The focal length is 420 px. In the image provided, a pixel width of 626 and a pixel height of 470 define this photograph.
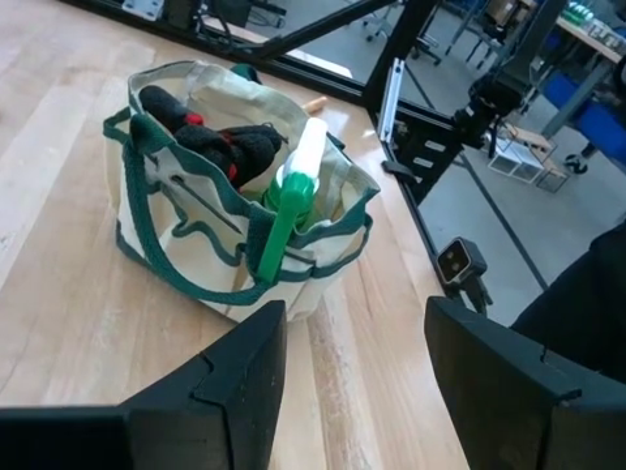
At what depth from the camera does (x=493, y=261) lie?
2467 mm

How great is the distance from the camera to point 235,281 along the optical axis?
10.72 inches

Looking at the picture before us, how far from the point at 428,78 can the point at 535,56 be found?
396.7cm

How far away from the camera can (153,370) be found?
29.6cm

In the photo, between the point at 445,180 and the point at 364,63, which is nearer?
the point at 445,180

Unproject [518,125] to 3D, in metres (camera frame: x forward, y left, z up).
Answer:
(3.954, -1.933, 1.026)

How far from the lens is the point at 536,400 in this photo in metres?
0.061

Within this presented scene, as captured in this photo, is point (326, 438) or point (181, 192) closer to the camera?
point (181, 192)

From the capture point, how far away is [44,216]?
13.79 inches

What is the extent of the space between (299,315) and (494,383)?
0.265m

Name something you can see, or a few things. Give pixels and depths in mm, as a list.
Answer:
- beige gardening bag (206, 248): 273 mm
- green spray bottle (283, 208): 213 mm

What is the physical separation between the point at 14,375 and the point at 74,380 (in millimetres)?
34

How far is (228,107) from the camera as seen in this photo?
0.356 m

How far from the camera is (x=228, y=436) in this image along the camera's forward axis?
6.0 centimetres

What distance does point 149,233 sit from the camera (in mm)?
269

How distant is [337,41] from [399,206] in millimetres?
3812

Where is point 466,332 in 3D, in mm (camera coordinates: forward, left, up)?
(82, -30, -19)

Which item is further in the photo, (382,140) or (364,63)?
(364,63)
